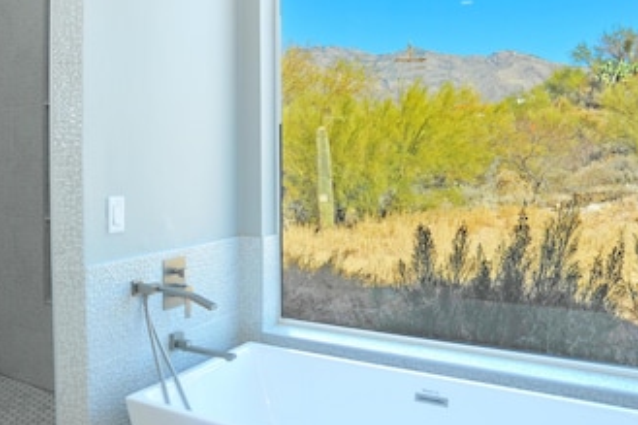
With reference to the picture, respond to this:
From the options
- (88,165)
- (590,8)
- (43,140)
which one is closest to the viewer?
(88,165)

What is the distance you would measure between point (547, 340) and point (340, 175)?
39.2 inches

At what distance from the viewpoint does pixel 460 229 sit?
272 centimetres

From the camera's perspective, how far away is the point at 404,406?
247 centimetres

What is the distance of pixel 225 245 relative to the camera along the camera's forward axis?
2.82m

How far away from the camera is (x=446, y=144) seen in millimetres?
2721

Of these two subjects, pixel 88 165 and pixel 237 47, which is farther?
pixel 237 47

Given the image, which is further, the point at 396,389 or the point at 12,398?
the point at 12,398

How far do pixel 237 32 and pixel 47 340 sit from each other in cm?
208

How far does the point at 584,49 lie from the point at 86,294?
1.94 metres

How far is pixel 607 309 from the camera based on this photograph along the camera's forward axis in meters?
2.52

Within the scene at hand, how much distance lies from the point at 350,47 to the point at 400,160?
1.76ft

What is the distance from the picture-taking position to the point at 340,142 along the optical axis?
2.89 metres

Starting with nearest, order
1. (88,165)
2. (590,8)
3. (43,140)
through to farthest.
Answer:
(88,165) → (590,8) → (43,140)

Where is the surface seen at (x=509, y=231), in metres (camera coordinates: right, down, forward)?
(0.70, 0.06, 2.65)

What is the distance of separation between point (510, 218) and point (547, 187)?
0.58 ft

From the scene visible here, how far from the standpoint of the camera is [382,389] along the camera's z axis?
8.23 ft

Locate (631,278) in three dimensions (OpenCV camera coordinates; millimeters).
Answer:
(1042, 208, 2483)

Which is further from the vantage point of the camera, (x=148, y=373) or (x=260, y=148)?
(x=260, y=148)

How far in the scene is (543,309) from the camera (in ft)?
8.58

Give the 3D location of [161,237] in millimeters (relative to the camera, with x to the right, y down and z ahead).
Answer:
(-598, 96, 2421)

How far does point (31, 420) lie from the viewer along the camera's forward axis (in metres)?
3.27

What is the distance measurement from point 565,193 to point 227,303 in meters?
1.39
